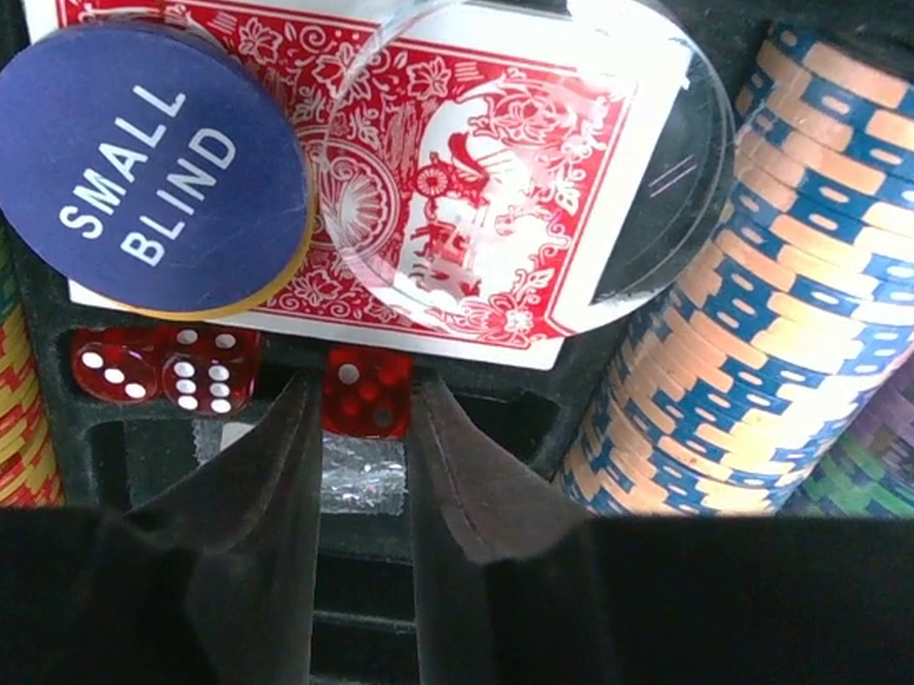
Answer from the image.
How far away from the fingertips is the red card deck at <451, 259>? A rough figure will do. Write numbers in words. Forty-four millimetres
